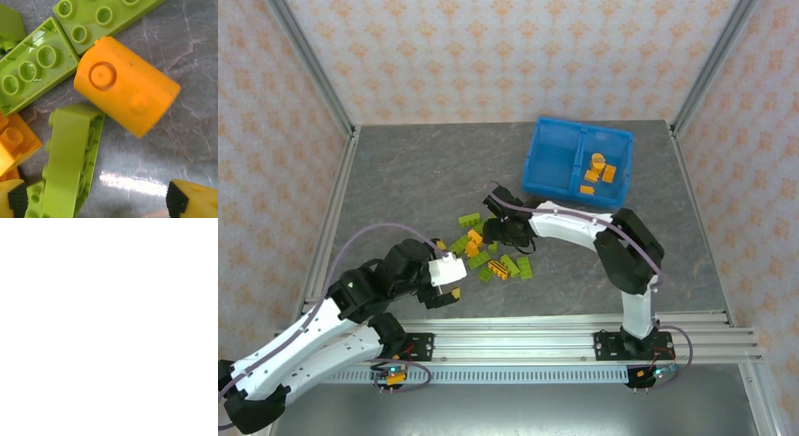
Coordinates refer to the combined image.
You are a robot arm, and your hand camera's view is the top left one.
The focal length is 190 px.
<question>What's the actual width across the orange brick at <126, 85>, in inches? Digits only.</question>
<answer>1.2</answer>
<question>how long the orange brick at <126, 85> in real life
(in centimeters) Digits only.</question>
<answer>4.5</answer>
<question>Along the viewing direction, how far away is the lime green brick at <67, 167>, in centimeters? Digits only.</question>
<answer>10.0</answer>
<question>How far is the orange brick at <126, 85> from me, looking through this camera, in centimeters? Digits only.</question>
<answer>8.5</answer>
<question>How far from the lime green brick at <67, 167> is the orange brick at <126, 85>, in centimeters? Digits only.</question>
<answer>5.1</answer>
